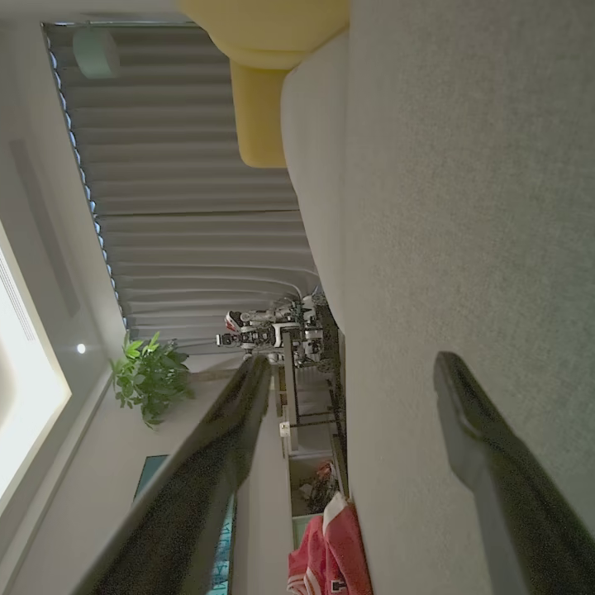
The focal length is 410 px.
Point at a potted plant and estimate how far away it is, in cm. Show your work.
Location: (151, 374)
Opposite edges: (148, 342), (158, 424)
Span in the image = sqrt((158 - 148)^2 + (424 - 342)^2) = 83 px
Physical span: about 75.4 cm
Depth = focal length * physical span / span in the image = 410 * 75.4 / 83 = 372.5 cm
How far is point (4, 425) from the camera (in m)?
2.899
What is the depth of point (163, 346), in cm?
365.9
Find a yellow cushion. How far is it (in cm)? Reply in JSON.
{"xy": [254, 83], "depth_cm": 251.6}
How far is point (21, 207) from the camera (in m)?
3.132
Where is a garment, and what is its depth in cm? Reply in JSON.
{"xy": [328, 563], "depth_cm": 50.4}
